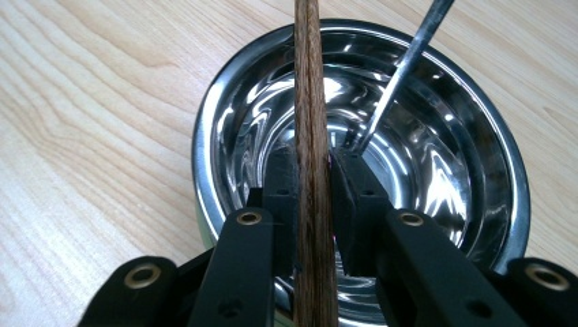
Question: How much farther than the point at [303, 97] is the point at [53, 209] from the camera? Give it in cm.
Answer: 2.3 centimeters

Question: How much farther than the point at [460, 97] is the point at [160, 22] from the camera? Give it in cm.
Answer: 4.7 centimeters

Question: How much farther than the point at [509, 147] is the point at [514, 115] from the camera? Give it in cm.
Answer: 7.8 centimeters

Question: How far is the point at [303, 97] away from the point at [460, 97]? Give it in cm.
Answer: 8.2 centimeters

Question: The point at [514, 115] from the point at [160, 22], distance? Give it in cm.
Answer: 25.0 centimeters

